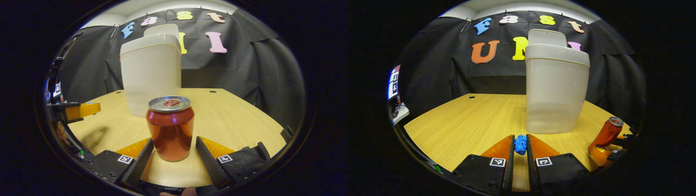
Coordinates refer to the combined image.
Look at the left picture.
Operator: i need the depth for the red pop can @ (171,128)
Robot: 3.6 in
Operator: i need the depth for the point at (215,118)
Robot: 9.8 in
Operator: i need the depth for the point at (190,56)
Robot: 27.1 in
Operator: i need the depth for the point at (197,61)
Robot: 27.2 in
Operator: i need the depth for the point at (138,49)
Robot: 7.7 in
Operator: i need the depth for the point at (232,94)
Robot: 20.2 in
